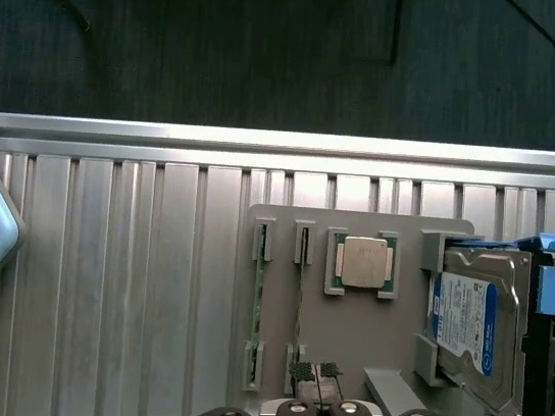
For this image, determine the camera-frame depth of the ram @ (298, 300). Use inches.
14.0 inches
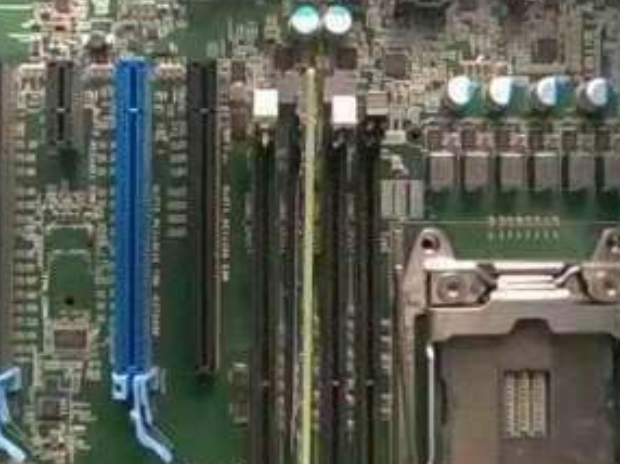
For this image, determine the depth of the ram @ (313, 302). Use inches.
10.0 inches
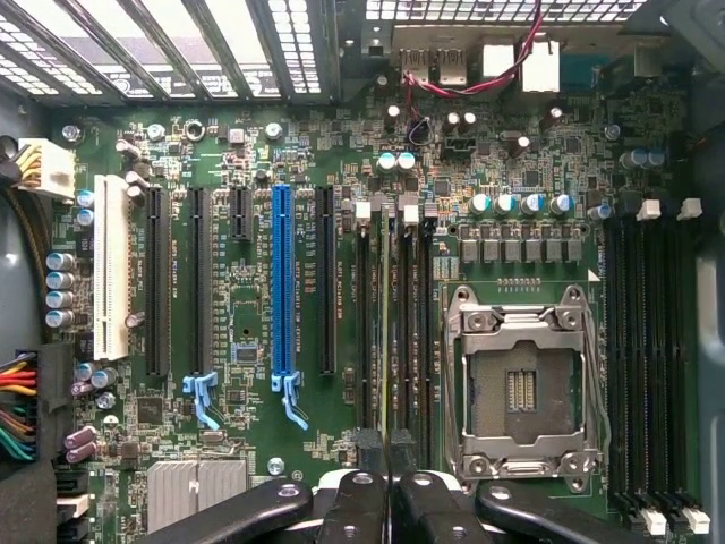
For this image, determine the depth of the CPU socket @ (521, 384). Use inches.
8.6 inches
